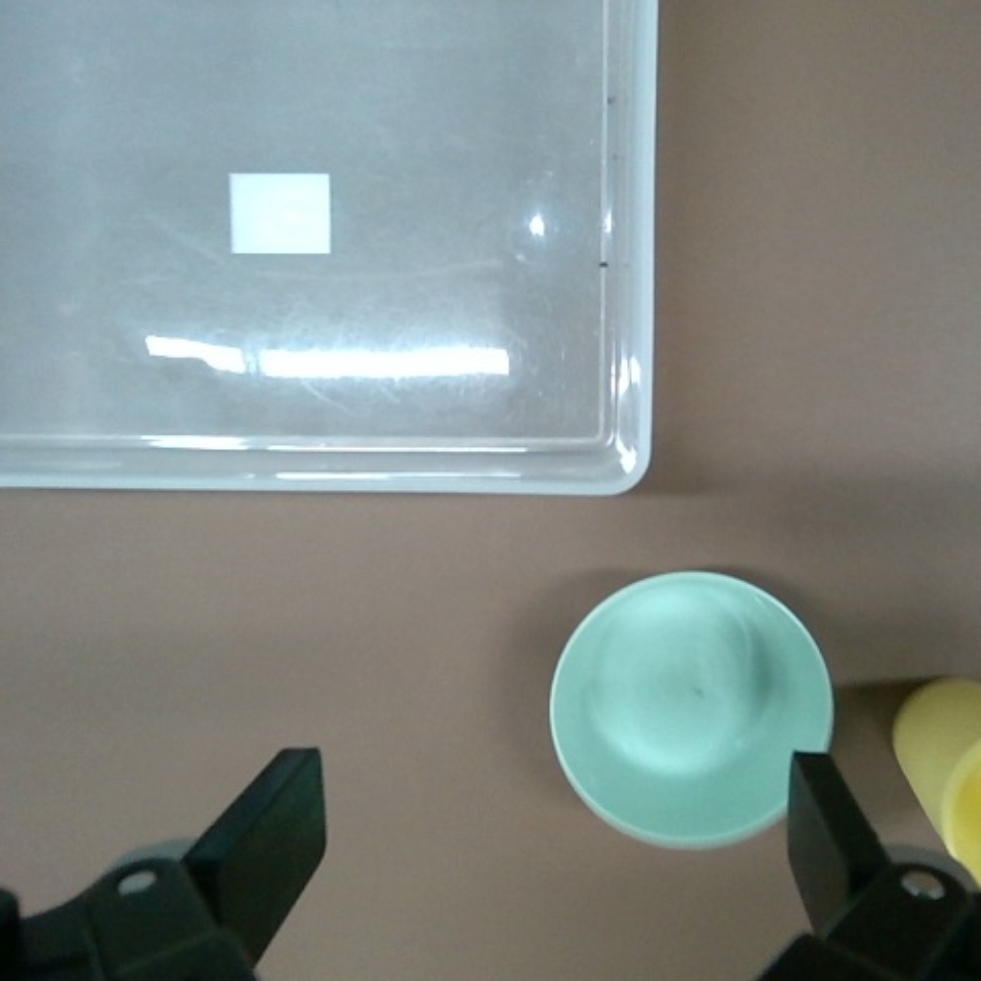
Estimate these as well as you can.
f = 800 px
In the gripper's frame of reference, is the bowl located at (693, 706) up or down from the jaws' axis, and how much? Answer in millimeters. Down: 56 millimeters
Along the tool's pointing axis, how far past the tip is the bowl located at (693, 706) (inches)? 8.4 inches
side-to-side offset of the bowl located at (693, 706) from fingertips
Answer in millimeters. Right: 53 millimeters
